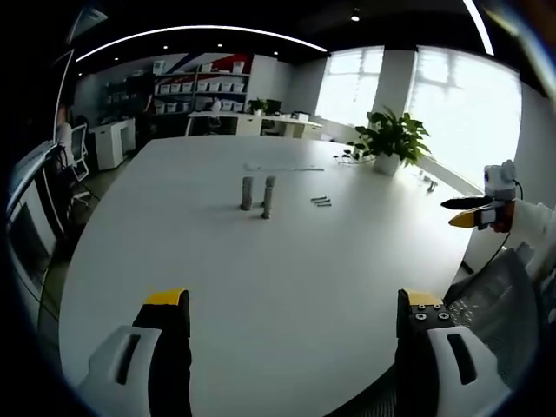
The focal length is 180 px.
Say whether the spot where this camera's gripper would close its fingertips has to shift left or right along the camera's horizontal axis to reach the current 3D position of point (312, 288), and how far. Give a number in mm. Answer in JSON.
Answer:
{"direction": "right", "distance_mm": 27}

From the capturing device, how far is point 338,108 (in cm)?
343.1

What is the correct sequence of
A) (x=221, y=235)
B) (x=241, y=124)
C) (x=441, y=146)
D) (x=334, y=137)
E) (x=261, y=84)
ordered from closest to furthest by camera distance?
(x=221, y=235) → (x=441, y=146) → (x=241, y=124) → (x=334, y=137) → (x=261, y=84)

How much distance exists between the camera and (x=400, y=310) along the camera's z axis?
82mm

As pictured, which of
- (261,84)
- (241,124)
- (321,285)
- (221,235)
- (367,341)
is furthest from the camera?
(261,84)

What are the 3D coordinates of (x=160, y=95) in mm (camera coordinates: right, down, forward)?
(-3610, -3261, 3404)

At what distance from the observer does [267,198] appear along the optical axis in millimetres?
356

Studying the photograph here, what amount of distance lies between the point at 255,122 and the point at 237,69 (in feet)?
9.95

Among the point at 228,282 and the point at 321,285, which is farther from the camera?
the point at 321,285

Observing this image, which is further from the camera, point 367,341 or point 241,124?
point 241,124

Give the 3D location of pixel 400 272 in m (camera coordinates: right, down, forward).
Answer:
(0.200, 0.109, 0.277)

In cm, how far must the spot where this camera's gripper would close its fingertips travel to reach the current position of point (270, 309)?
10.0

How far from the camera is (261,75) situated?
4430mm

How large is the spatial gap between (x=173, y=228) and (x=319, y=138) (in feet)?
11.65

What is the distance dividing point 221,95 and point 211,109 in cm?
82.0

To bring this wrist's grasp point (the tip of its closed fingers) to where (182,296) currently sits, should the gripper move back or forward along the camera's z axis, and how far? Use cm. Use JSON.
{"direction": "back", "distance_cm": 3.0}

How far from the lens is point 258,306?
0.642 feet

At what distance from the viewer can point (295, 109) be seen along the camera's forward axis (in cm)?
486.3

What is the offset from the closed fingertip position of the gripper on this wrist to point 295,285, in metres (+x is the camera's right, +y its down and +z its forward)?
(0.005, 0.039, 0.116)

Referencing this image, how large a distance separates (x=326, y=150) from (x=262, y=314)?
0.99 meters

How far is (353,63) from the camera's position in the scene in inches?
109.07

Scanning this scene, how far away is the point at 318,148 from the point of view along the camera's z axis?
1.03 meters

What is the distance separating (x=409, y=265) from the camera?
29.5 centimetres

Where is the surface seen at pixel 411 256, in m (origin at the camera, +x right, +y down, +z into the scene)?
(0.257, 0.095, 0.319)

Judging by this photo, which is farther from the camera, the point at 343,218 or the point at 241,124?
the point at 241,124

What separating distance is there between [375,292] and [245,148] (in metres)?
0.74

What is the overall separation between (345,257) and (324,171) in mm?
436
